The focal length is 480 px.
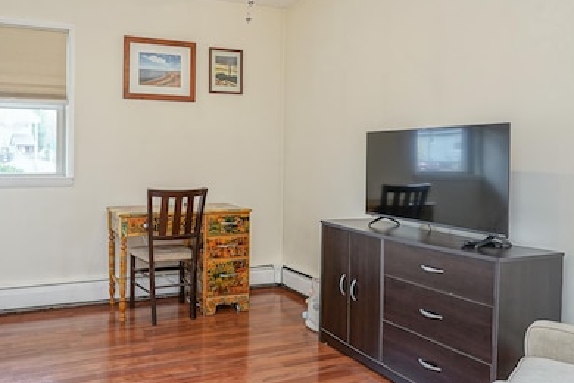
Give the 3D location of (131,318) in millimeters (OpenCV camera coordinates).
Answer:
(-1191, 972, 3614)

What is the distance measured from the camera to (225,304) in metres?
3.95

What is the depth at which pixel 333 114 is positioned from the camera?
4032 mm

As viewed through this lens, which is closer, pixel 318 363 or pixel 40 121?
pixel 318 363

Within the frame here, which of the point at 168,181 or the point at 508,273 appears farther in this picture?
the point at 168,181

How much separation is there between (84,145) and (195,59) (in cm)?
124

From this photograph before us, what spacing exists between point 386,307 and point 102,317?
212 cm

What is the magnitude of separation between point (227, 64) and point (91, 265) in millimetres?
2158

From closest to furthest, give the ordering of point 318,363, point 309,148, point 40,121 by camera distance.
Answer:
point 318,363
point 40,121
point 309,148

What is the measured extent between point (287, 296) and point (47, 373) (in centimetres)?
226

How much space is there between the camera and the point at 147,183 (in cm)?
409

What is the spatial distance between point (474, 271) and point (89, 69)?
3.15 meters

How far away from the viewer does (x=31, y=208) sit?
3.63 metres

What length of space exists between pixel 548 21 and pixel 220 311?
2.91 metres

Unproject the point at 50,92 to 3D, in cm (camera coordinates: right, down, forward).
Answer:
(-191, -80, 365)

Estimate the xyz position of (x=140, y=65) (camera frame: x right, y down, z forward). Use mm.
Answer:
(-1263, -1085, 3977)

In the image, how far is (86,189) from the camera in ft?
12.6

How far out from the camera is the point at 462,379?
97.0 inches

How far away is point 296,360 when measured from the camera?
3111 millimetres

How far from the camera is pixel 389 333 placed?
114 inches

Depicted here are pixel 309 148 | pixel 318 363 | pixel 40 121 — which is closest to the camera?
pixel 318 363

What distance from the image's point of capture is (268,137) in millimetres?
4665

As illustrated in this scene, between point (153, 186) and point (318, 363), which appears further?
point (153, 186)
